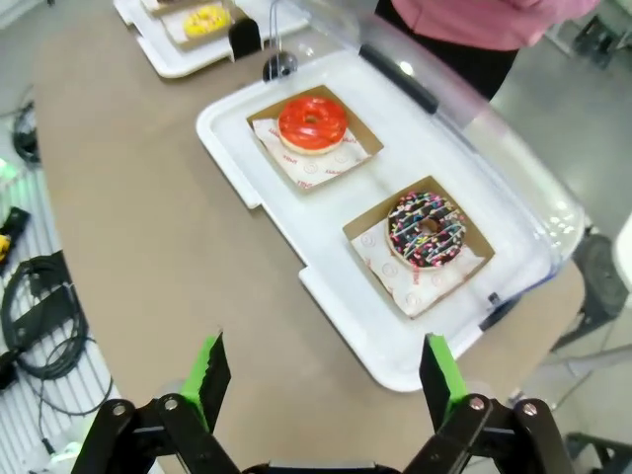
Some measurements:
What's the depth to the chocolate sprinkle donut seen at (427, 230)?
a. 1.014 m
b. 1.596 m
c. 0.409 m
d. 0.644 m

c

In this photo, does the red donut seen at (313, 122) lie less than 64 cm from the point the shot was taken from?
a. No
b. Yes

b

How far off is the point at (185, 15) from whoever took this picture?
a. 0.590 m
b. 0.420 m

a

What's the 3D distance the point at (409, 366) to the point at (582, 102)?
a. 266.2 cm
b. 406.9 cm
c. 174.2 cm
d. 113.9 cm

a

